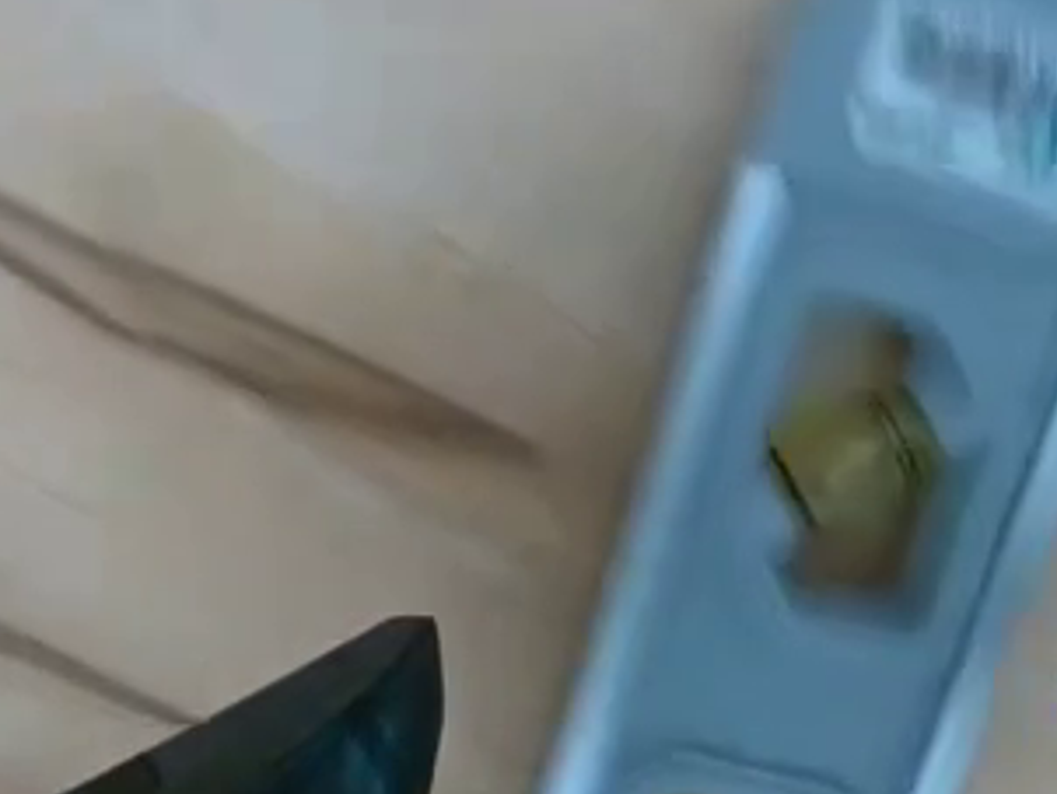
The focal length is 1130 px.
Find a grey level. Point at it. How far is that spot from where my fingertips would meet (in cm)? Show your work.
Where the fingertips would meet: at (774, 660), depth ≈ 10.9 cm
Grey level: at (957, 166), depth ≈ 10.1 cm
Ahead = object depth - fingertip depth = 10.1 - 10.9 = -0.8 cm
Right of the fingertips ≈ 1.6 cm
Down from the fingertips ≈ -4.5 cm
Total distance = √(ahead² + right² + down²) = √((-0.8)² + 1.6² + (-4.5)²) = 4.8 cm
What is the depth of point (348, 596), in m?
0.12
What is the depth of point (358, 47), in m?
0.11
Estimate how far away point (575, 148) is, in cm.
11.1
